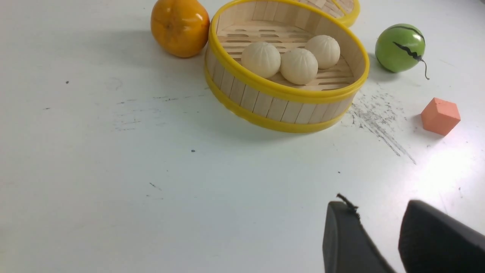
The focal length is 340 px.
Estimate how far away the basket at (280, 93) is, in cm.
42.2
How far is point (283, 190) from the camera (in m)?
0.38
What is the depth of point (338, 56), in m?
0.48
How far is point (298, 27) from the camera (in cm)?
53.4
